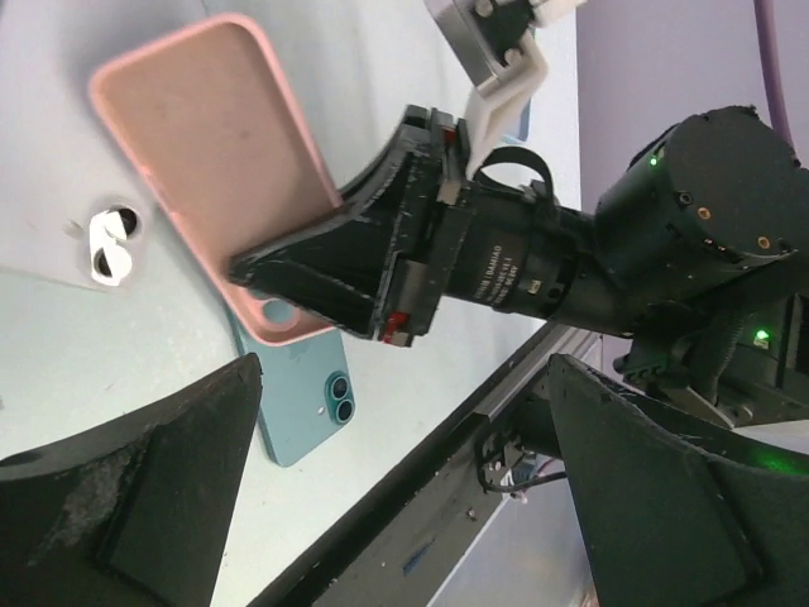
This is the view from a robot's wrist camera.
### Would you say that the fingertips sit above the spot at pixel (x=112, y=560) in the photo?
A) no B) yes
B

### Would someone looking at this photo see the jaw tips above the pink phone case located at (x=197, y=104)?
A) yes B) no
B

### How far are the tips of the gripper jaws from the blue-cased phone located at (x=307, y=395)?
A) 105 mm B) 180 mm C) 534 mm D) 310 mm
B

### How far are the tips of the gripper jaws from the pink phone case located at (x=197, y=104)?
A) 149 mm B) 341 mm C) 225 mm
A

